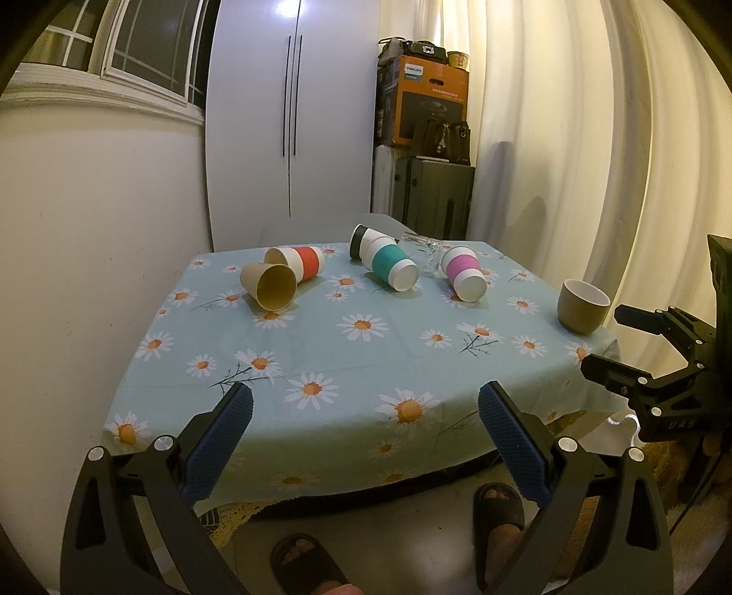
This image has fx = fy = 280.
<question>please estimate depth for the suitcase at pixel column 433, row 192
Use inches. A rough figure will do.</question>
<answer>48</answer>
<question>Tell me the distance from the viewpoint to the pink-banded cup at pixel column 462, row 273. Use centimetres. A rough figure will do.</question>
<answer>45</answer>
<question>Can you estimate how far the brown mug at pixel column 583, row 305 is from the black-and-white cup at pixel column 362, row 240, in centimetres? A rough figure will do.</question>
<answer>42</answer>
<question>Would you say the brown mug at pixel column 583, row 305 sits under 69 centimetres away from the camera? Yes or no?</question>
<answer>yes</answer>
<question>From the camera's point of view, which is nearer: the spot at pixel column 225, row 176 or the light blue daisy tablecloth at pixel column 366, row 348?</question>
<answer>light blue daisy tablecloth at pixel column 366, row 348</answer>
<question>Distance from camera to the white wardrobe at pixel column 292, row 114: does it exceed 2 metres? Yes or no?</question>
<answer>no</answer>
